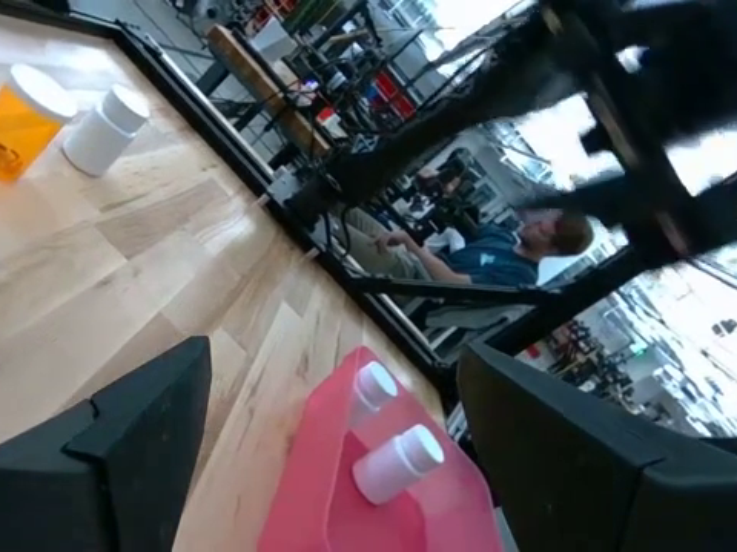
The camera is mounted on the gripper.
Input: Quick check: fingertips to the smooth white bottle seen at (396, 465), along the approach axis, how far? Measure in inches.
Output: 9.2
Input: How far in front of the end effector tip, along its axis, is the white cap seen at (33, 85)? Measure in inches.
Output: 9.3
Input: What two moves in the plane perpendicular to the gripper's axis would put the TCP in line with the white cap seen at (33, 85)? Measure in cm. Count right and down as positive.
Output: -17.7, -6.5
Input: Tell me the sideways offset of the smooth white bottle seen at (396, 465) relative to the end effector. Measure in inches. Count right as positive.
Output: +2.8
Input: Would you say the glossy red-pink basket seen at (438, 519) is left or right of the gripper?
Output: right
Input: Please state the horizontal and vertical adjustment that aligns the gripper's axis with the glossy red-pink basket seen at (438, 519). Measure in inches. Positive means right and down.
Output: +4.8, +12.5
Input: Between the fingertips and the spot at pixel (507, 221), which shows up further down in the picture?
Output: the fingertips
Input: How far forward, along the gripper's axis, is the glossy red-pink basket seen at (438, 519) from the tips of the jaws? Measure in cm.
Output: 26.6
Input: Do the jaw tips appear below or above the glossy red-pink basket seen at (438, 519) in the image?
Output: above
